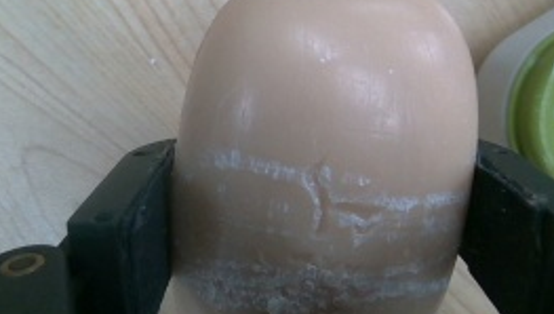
**Question:** Compute the depth of pixel (87, 7) in camera coordinates.
**Answer:** 13cm

**Question:** Which object lies further away from the lens, pixel (363, 140) or pixel (28, 216)?
**Answer:** pixel (28, 216)

**Question:** how far is it pixel (28, 216) to pixel (245, 13)
**Answer:** 10cm

**Question:** Tell me if pixel (245, 13) is beyond 10cm from the camera. True or false?
**Answer:** false

**Question:** From this vantage point, how far off is pixel (270, 72)?
**Answer:** 7cm

**Question:** what's the real distance pixel (270, 72) to pixel (159, 186)
**Answer:** 3cm

**Question:** please estimate depth for pixel (159, 186)
**Answer:** 8cm

